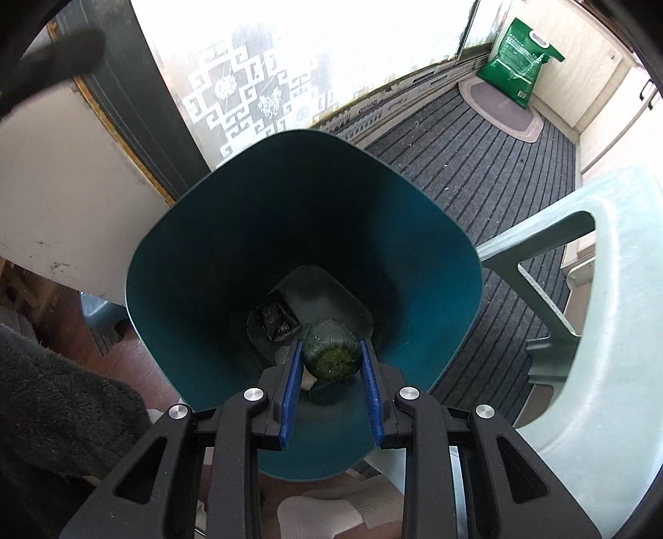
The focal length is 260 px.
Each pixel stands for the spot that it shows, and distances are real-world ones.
### Report the point-to-point distance between the spot at column 157, row 255 and the spot at column 260, row 204.
~11.6cm

### Report the point-to-point distance between the spot at column 221, row 238 and the spot at column 429, row 402.
~23.4cm

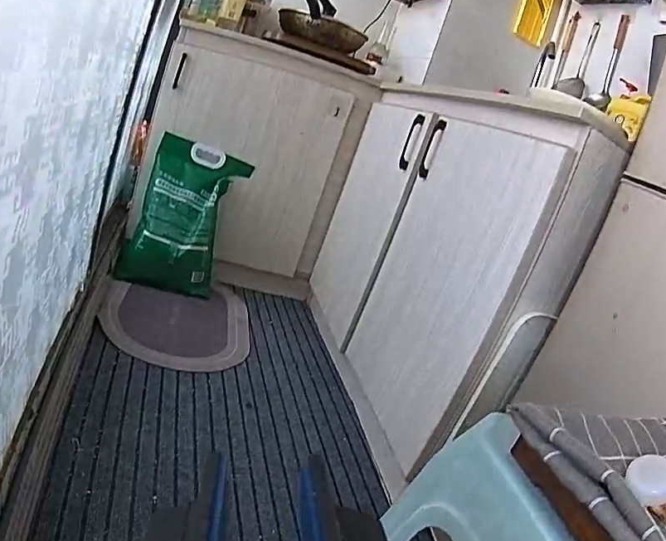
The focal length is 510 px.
### Report the point-to-point distance between the spot at column 283, row 3 and the spot at column 219, row 18.
~48.3cm

### Report the point-to-point distance between the spot at column 307, row 212 and the spot at column 409, row 384.
~74.5cm

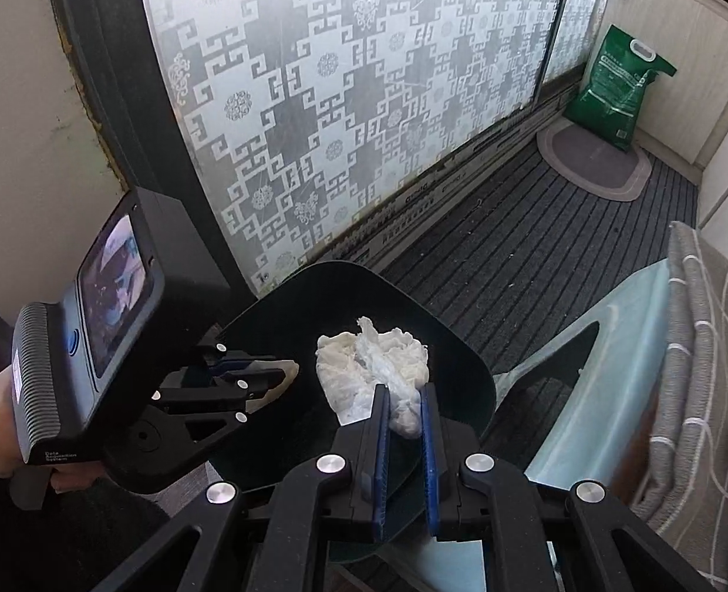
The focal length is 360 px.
### Report the point-to-point distance between the spot at column 289, row 63 and the spot at column 611, row 485.
~38.9cm

### Report the point-to-point distance between the spot at column 632, row 126 and the spot at column 522, row 98.
~52.0cm

